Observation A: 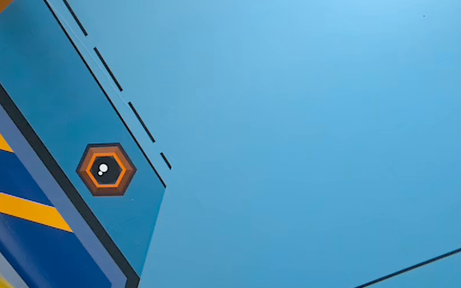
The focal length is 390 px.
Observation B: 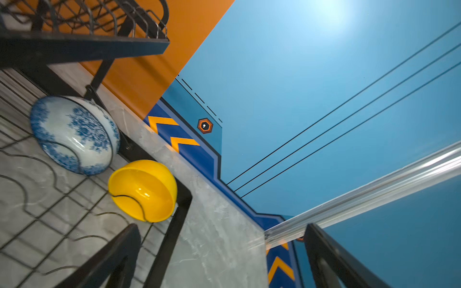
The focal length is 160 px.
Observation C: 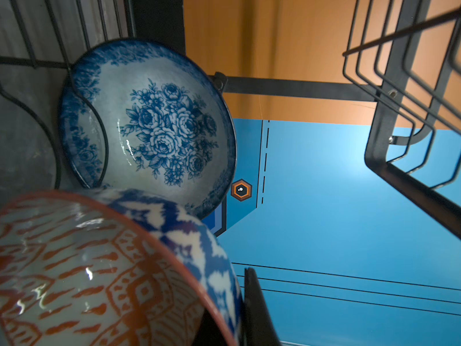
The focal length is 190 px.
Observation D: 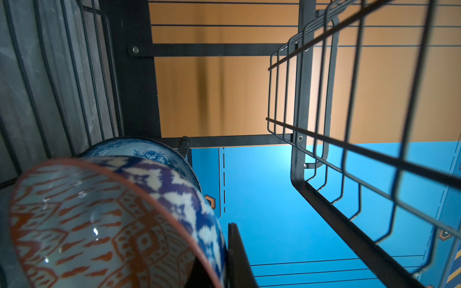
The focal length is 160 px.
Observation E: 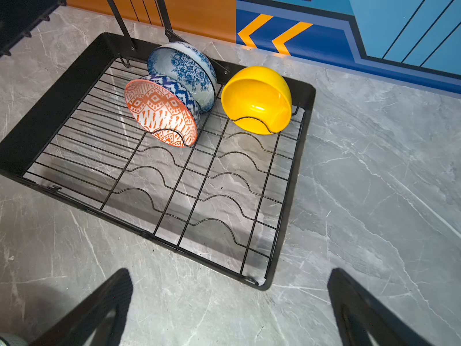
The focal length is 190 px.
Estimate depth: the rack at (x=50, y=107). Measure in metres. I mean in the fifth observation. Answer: I'd estimate 0.320 metres.
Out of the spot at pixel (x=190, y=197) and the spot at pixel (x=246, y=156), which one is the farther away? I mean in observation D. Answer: the spot at pixel (x=246, y=156)
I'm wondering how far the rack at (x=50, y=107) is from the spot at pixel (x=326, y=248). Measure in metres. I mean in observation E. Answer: About 0.483 metres apart.
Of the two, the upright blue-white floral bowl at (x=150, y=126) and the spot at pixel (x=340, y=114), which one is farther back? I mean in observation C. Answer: The spot at pixel (x=340, y=114) is more distant.
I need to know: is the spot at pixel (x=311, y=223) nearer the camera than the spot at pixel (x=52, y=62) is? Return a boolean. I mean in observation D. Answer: false
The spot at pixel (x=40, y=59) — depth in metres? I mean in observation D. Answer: It's about 0.125 metres away.
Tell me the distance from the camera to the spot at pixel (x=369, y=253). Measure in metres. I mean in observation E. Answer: 0.279 metres or so.
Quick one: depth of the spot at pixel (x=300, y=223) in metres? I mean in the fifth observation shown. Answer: Estimated at 0.296 metres.
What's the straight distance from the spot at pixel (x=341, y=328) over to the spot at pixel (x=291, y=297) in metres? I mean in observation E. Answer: Estimated: 0.201 metres.
